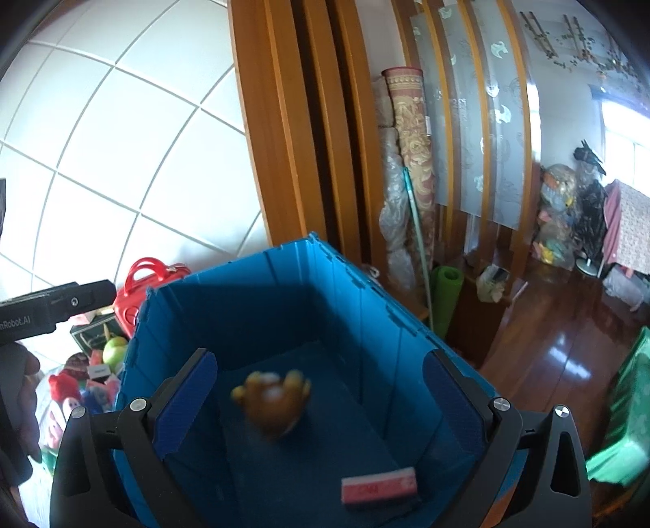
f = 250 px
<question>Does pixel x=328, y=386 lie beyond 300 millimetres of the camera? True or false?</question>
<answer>true</answer>
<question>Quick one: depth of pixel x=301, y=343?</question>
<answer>Around 676 millimetres.</answer>
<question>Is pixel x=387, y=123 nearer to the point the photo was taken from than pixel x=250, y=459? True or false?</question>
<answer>false</answer>
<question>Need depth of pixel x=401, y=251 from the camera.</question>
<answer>1166 millimetres, roughly.</answer>
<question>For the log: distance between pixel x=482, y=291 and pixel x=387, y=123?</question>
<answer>It comes to 916 millimetres.</answer>
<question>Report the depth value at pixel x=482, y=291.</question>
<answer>1069 millimetres, roughly.</answer>
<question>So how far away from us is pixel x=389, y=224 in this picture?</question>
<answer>Close to 1041 millimetres.</answer>
